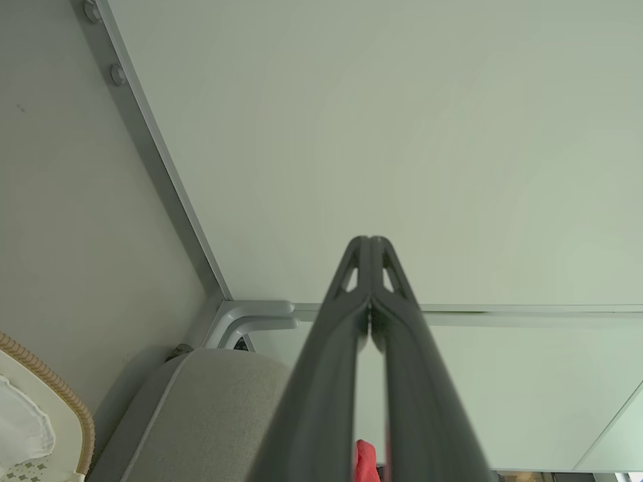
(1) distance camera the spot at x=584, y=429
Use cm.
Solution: About 102.2 cm.
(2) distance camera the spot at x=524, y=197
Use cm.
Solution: About 61.3 cm.
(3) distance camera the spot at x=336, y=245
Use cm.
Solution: About 77.4 cm.
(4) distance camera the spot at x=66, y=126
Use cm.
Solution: About 54.2 cm.
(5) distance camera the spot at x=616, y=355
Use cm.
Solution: About 80.4 cm.
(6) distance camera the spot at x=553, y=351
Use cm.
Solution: About 83.1 cm.
